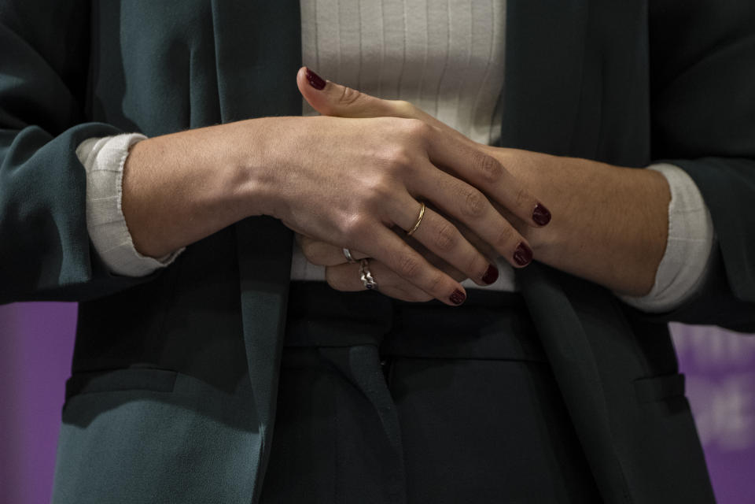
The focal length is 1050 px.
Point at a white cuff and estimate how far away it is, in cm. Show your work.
Location: (680, 245)
Edges: (668, 309), (691, 179)
Apparent size = √((691 - 668)² + (309 - 179)²) = 132 px
Actual size ≈ 9.5 cm
Distance from the camera = focal length · actual size / apparent size = 1050 · 9.5 / 132 = 75.6 cm
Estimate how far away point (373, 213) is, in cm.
65.4
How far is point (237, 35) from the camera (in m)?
0.708
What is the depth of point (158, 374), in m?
0.685
